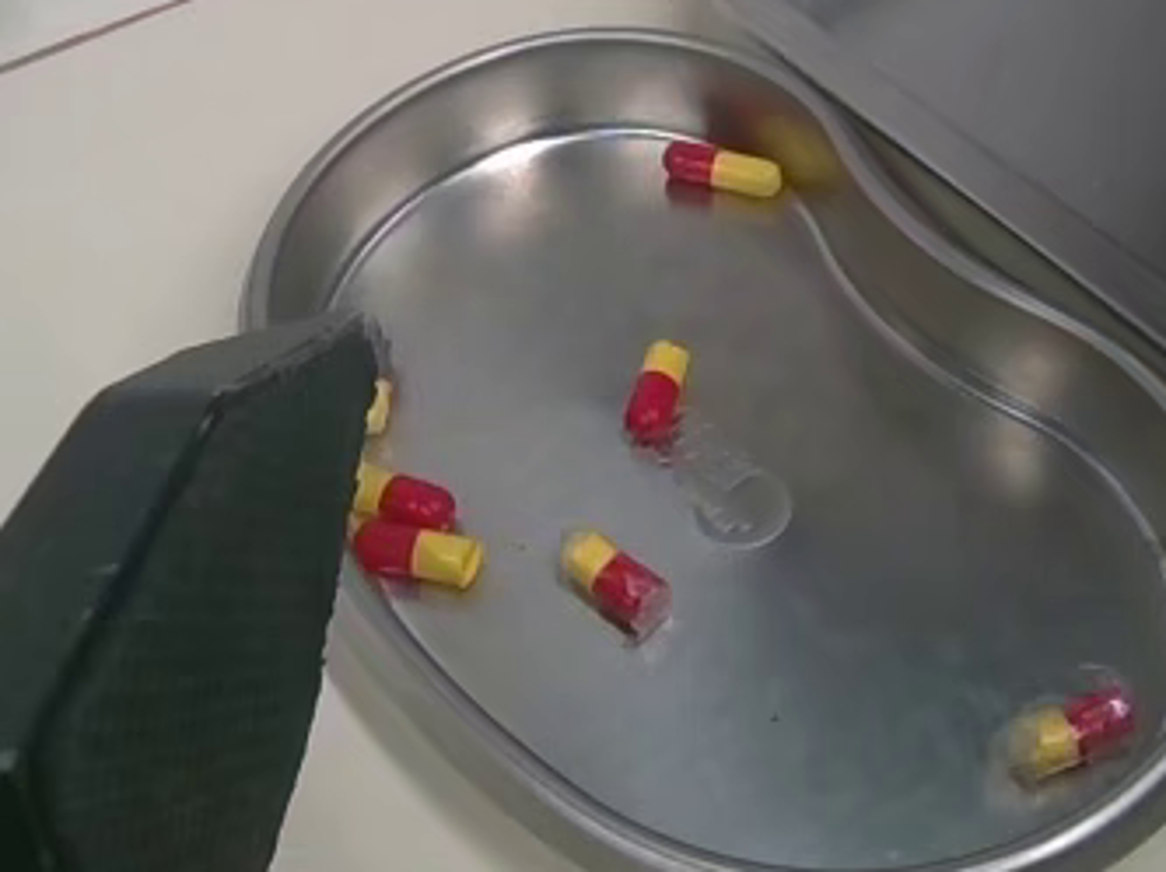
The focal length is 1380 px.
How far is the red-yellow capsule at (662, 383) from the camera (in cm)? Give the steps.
True size: about 1.7 cm
Edges: (643, 441), (675, 345)
Size in pixels = sqrt((675 - 643)^2 + (441 - 345)^2) = 101 px
Distance = focal length * true size / size in pixels = 1380 * 1.7 / 101 = 23.2 cm
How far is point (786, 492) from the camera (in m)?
0.216
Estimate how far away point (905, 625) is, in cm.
19.8
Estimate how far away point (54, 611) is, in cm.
6.2
